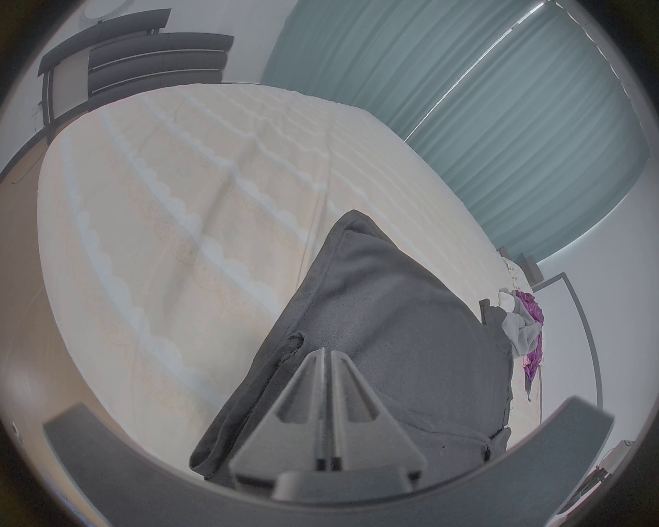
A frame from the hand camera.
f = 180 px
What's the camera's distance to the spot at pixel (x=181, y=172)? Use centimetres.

13.9 cm

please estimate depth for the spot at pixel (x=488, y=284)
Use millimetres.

489 mm

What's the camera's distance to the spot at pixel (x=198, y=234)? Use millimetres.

125 mm

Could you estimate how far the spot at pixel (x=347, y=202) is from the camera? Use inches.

9.8 in

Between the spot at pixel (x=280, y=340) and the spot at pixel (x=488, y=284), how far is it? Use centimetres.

69.8 cm

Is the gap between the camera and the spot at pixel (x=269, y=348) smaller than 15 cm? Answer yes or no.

yes

